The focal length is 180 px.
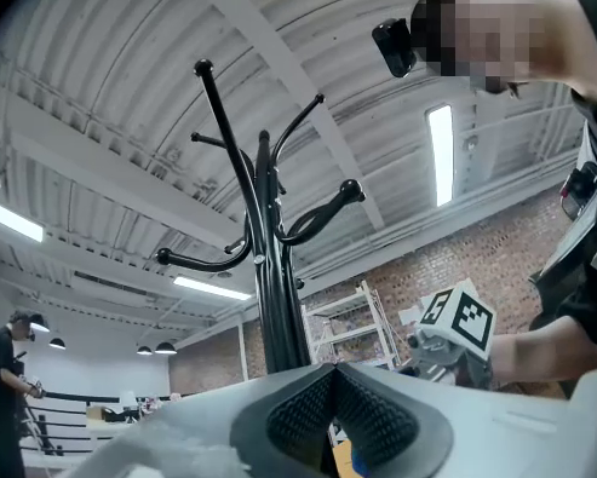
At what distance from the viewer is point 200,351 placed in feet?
14.616

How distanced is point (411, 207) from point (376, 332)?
1979 mm

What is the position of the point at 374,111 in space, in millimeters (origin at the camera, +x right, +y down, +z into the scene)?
(651, -1220, 1491)

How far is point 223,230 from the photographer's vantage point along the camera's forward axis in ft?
7.049

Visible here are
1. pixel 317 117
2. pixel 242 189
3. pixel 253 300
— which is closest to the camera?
pixel 242 189

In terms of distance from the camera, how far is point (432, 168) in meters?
1.340

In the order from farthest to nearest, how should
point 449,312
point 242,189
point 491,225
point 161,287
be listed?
point 161,287
point 491,225
point 242,189
point 449,312

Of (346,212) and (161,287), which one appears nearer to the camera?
(346,212)

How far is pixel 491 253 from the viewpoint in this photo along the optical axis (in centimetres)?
171.8

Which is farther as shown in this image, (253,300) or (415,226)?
(253,300)

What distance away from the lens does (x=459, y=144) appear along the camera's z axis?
1.276m

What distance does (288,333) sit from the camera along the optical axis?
161 mm

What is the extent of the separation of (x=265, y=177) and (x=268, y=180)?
1.3cm

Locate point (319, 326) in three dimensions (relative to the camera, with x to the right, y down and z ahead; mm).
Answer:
(283, 1301, 2513)

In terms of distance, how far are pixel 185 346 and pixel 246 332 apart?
3.116 meters

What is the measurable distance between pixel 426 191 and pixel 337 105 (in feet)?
5.749

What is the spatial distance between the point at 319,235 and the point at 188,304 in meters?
3.211

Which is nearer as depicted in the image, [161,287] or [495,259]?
[495,259]

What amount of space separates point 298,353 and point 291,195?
7.069 ft

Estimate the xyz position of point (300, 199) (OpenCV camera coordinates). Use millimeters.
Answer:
(25, -490, 2263)

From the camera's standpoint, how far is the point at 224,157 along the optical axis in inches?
67.83

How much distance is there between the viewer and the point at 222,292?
8.340ft

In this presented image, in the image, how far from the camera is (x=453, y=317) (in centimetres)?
13.2
